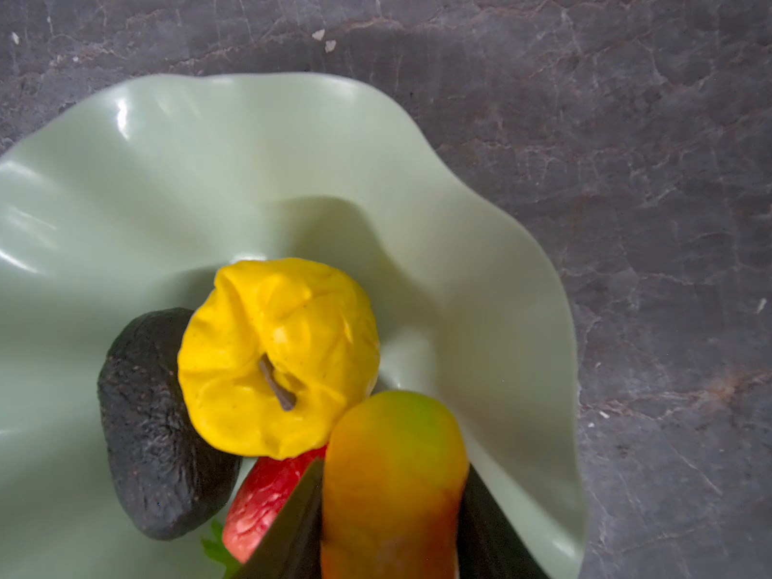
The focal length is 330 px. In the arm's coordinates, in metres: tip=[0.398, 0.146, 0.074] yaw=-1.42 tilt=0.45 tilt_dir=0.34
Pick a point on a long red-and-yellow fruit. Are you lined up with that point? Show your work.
Long red-and-yellow fruit: pixel (397, 465)
Spot straight below the gripper: (403, 474)
Offset right in the image ≈ 0.001 m
Offset up in the image ≈ 0.015 m
Image right, in the arm's axes = (cos(yaw), sin(yaw)) = (cos(-1.42), sin(-1.42)) = (0.150, -0.989)
Image up, in the arm's axes = (-sin(yaw), cos(yaw)) = (0.989, 0.150)
Move = offset right * image right + offset up * image up = 0.001 * (0.150, -0.989) + 0.015 * (0.989, 0.150) = (0.015, 0.001) m
New position = tip + move = (0.398, 0.146) + (0.015, 0.001) = (0.413, 0.147) m
Length of the move = sqrt(0.015^2 + 0.001^2) = 0.015 m
Lined up (within 0.02 m)? 0.015 < 0.02, so yes
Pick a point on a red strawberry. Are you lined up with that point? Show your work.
Red strawberry: pixel (268, 485)
Spot straight below the gripper: (403, 474)
Offset right in the image ≈ -0.054 m
Offset up in the image ≈ -0.020 m
Image right, in the arm's axes = (cos(yaw), sin(yaw)) = (cos(-1.42), sin(-1.42)) = (0.150, -0.989)
Image up, in the arm's axes = (-sin(yaw), cos(yaw)) = (0.989, 0.150)
Move = offset right * image right + offset up * image up = -0.054 * (0.150, -0.989) + (-0.020) * (0.989, 0.150) = (-0.028, 0.050) m
New position = tip + move = (0.398, 0.146) + (-0.028, 0.050) = (0.370, 0.196) m
Length of the move = sqrt((-0.028)^2 + 0.050^2) = 0.057 m
Lined up (within 0.02 m)? 0.057 >= 0.02, so no
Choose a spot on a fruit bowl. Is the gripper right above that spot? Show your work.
Fruit bowl: pixel (182, 175)
Spot straight below the gripper: (403, 474)
Offset right in the image ≈ -0.082 m
Offset up in the image ≈ 0.088 m
Image right, in the arm's axes = (cos(yaw), sin(yaw)) = (cos(-1.42), sin(-1.42)) = (0.150, -0.989)
Image up, in the arm's axes = (-sin(yaw), cos(yaw)) = (0.989, 0.150)
Move = offset right * image right + offset up * image up = -0.082 * (0.150, -0.989) + 0.088 * (0.989, 0.150) = (0.075, 0.094) m
New position = tip + move = (0.398, 0.146) + (0.075, 0.094) = (0.473, 0.240) m
Length of the move = sqrt(0.075^2 + 0.094^2) = 0.120 m
Lined up (within 0.02 m)? 0.120 >= 0.02, so no
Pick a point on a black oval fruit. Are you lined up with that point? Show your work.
Black oval fruit: pixel (175, 477)
Spot straight below the gripper: (403, 474)
Offset right in the image ≈ -0.089 m
Offset up in the image ≈ -0.017 m
Image right, in the arm's axes = (cos(yaw), sin(yaw)) = (cos(-1.42), sin(-1.42)) = (0.150, -0.989)
Image up, in the arm's axes = (-sin(yaw), cos(yaw)) = (0.989, 0.150)
Move = offset right * image right + offset up * image up = -0.089 * (0.150, -0.989) + (-0.017) * (0.989, 0.150) = (-0.030, 0.085) m
New position = tip + move = (0.398, 0.146) + (-0.030, 0.085) = (0.368, 0.231) m
Length of the move = sqrt((-0.030)^2 + 0.085^2) = 0.090 m
Lined up (within 0.02 m)? 0.090 >= 0.02, so no
